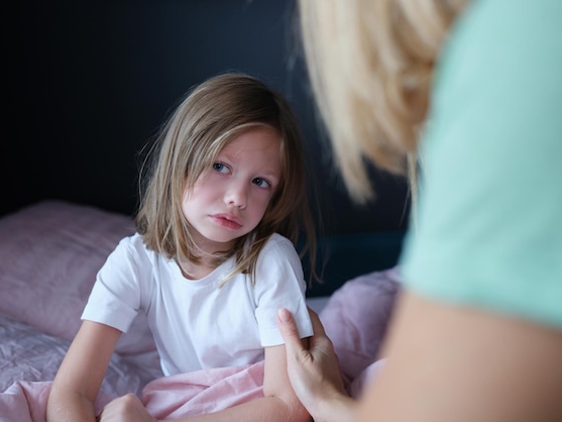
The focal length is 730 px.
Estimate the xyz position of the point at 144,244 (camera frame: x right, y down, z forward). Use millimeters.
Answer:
(-241, 60, 1292)

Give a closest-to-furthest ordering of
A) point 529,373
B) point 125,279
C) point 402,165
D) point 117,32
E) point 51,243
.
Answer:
1. point 529,373
2. point 402,165
3. point 125,279
4. point 51,243
5. point 117,32

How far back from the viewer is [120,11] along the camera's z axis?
7.71ft

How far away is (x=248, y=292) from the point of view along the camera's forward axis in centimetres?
122

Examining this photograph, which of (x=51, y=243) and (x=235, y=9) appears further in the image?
(x=235, y=9)

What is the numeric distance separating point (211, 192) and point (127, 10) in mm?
1380

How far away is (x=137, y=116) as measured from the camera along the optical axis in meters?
2.43

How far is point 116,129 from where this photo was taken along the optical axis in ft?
7.97

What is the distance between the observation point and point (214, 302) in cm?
124

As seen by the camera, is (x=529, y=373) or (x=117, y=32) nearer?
(x=529, y=373)

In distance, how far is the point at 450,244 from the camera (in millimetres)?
354

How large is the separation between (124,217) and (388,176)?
0.89m

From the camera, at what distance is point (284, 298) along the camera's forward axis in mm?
1177

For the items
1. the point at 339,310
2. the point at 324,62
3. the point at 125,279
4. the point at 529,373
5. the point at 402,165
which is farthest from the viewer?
the point at 339,310

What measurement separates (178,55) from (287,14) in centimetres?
38

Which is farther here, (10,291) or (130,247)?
(10,291)

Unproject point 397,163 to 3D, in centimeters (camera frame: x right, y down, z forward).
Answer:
(9, -4, 55)

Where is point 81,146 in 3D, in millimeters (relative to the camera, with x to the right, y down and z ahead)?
(-666, -214, 2432)

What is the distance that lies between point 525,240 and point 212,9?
2182mm

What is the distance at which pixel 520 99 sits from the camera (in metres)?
0.35

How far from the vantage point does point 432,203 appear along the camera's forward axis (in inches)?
14.5

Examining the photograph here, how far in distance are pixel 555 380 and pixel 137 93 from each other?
221 centimetres

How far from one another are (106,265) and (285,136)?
1.27ft
